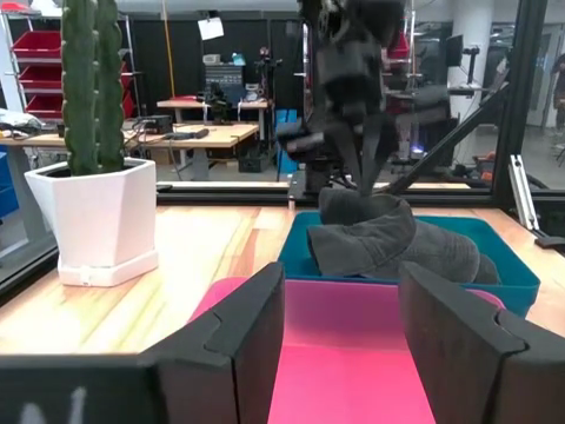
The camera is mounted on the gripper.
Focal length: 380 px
- Would you need to slide right to line up with the blue box near (393, 246)?
- Yes.
- Is the blue box near (393, 246) beyond where the jaws end up after a 10cm advance along their pointing direction?
- Yes.
